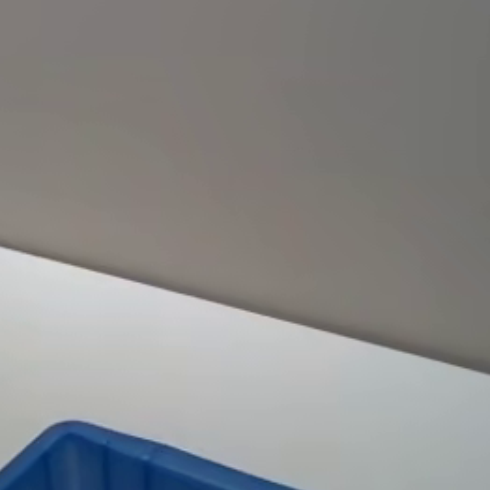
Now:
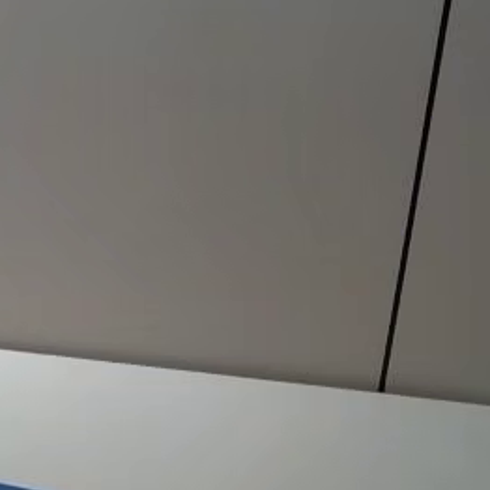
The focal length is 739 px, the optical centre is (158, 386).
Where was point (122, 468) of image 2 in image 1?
[431, 487]
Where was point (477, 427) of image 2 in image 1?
out of view
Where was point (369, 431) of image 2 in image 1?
out of view
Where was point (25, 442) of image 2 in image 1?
[319, 435]
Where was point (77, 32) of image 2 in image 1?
out of view
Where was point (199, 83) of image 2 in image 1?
out of view
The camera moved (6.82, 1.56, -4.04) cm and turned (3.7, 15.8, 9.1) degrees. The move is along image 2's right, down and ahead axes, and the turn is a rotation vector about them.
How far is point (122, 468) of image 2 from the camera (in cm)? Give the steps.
Same point in image 1: (431, 487)
Lens distortion: small
With the camera's turn undone = (431, 487) rotated by (-3.7, -15.8, -9.1) degrees = (233, 502)
Disparity in x = 233 − 122 = 111 px
Pixels from centre = 233 − 158 = 75 px
Depth = (focal length × move right − pixels from centre × move ahead) / disparity = (739 × 6.82 − 75 × (-4.04)) / 111 = (5039.98 − (-303)) / 111 = 5342.98 / 111 = 48.1 cm
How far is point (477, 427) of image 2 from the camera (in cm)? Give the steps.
Same point in image 1: out of view, so can't triangulate
Estimated depth ≈ 50.1 cm
